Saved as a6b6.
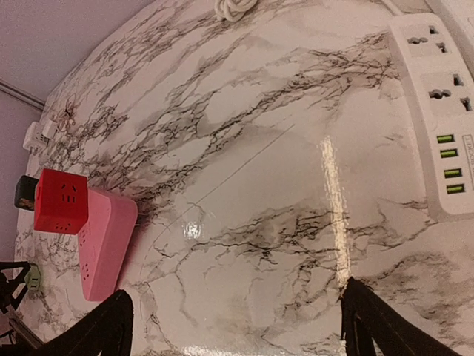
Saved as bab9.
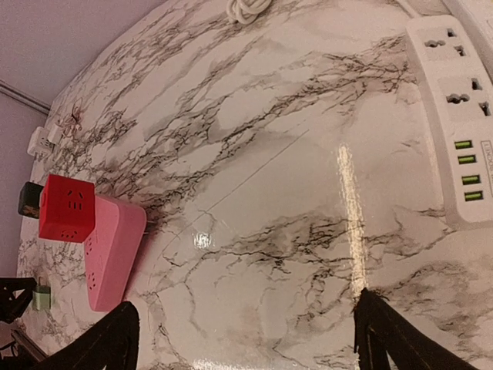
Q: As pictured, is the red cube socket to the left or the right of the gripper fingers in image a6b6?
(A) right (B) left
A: (B) left
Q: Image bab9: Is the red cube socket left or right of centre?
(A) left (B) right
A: (A) left
